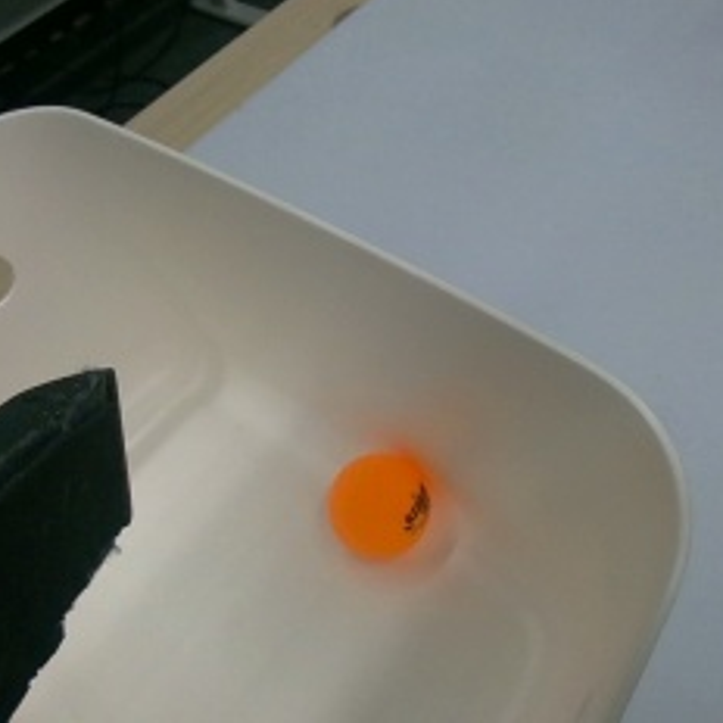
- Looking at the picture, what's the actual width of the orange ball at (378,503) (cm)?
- Around 3.9 cm, I'd say.
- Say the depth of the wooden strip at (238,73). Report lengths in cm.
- I'd say 53.2 cm.
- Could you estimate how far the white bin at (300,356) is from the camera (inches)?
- The camera is 10.7 in from the white bin at (300,356).
